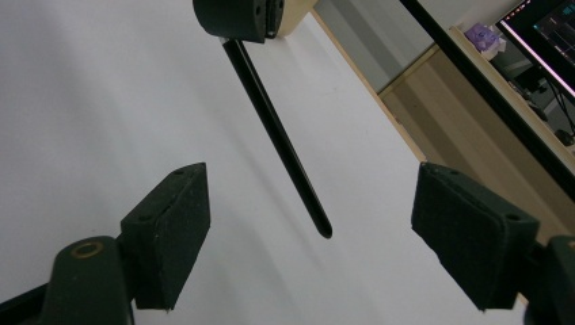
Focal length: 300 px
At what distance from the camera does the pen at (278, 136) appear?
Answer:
I'd say 12.6cm.
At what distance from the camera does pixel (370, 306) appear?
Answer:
I'd say 19.3cm.
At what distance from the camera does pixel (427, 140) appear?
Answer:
I'd say 139.7cm.
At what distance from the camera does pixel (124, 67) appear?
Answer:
I'd say 18.1cm.
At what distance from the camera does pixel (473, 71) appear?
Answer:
I'd say 95.4cm.
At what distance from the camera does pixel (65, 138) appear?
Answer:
I'd say 13.5cm.
